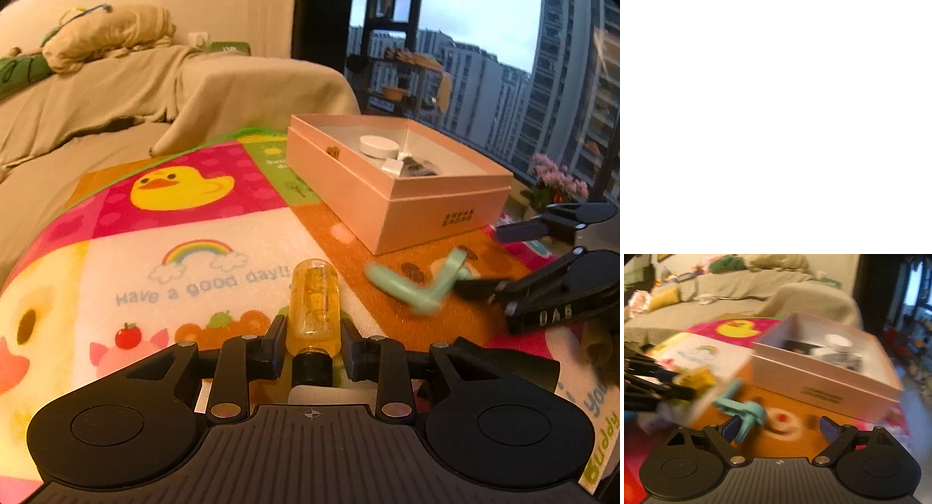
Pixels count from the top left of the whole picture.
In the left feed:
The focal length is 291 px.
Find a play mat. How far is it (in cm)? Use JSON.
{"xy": [202, 248], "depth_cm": 21.5}
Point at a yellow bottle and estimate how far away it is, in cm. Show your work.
Location: (315, 306)
Edge pixels: (288, 323), (340, 322)
Span in pixels = sqrt((340 - 288)^2 + (323 - 322)^2) = 52 px
Actual span ≈ 2.5 cm
Depth = focal length * actual span / span in pixels = 291 * 2.5 / 52 = 14.0 cm
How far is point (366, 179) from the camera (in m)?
0.217
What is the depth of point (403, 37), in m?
2.084
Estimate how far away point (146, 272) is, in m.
0.186
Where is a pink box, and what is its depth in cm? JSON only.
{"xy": [411, 206], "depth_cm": 20.9}
